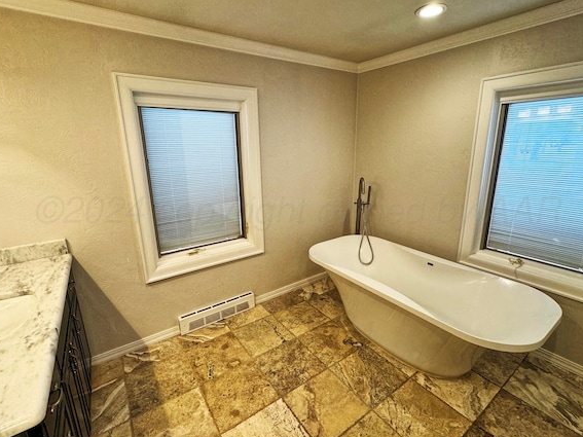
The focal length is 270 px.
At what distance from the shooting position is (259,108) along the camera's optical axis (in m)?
2.34

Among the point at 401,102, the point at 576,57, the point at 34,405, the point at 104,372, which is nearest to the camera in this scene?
the point at 34,405

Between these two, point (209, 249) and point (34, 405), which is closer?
point (34, 405)

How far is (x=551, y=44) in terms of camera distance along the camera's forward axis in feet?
5.38

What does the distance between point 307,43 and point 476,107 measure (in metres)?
1.45

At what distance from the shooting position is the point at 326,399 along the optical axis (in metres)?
1.71

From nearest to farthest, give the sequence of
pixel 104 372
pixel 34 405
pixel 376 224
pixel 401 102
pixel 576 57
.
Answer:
pixel 34 405 < pixel 576 57 < pixel 104 372 < pixel 401 102 < pixel 376 224

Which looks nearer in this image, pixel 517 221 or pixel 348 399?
pixel 348 399

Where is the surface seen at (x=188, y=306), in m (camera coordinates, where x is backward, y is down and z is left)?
(-2.35, 0.76, 0.88)

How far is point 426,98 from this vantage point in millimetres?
2319

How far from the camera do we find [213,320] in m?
2.43

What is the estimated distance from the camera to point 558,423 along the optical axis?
1513 millimetres

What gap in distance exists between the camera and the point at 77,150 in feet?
5.63

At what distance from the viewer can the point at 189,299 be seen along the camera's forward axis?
2.34 metres

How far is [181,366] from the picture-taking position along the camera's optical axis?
201 centimetres

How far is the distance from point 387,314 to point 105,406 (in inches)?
75.3

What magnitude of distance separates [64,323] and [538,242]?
3058mm

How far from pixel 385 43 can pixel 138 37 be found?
6.14 feet

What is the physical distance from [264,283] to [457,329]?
1.75 m

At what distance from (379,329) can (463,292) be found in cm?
76

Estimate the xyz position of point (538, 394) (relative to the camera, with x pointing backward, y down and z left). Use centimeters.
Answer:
(-169, 112, -157)

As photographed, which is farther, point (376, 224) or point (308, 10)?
point (376, 224)

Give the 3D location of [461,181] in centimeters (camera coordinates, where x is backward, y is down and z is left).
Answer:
(-221, -31, -143)
